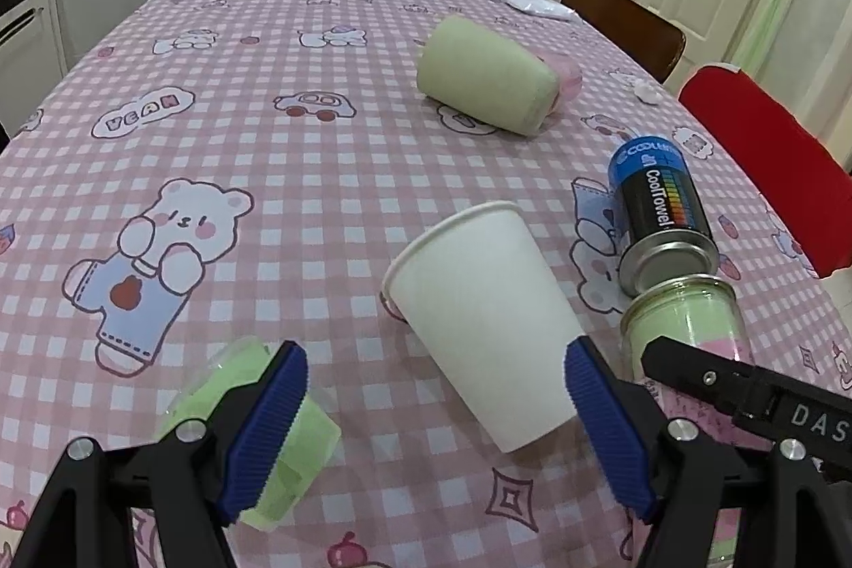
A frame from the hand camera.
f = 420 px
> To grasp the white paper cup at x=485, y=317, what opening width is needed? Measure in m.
0.057
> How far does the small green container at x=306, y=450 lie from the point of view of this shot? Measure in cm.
10.8
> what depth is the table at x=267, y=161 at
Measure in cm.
26.8
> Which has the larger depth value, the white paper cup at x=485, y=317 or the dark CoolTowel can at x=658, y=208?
dark CoolTowel can
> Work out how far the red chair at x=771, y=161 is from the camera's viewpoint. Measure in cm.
54.5
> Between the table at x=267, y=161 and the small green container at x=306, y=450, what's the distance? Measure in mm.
210
